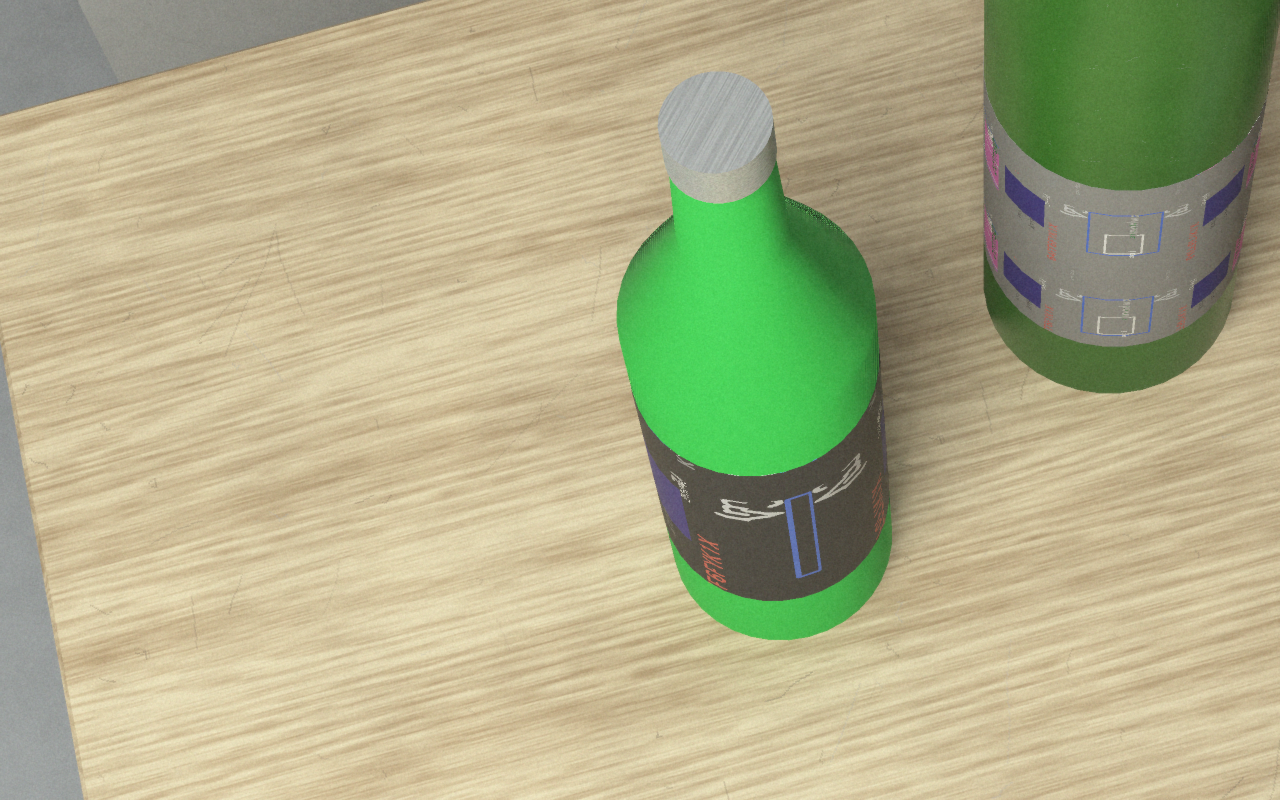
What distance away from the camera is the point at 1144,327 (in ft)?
3.451

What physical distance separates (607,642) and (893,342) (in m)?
0.149

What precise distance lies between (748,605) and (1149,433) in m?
0.158

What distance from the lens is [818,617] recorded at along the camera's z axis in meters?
1.062

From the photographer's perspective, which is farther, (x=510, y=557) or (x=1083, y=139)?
(x=510, y=557)

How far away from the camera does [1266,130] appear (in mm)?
1135

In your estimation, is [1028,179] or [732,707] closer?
[1028,179]

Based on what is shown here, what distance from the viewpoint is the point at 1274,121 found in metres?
1.137

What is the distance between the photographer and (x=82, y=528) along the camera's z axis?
111.9cm

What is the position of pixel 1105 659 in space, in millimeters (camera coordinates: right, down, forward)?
(157, 87, 1063)

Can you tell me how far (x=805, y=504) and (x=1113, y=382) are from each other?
6.80 inches

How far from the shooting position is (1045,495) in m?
1.088

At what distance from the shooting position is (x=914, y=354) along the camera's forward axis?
111.4 cm

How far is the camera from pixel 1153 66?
889 millimetres

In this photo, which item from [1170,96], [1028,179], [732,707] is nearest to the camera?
[1170,96]

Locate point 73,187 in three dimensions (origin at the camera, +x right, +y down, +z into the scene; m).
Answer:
(-0.211, -0.079, 1.175)

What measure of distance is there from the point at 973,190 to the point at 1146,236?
6.13 inches
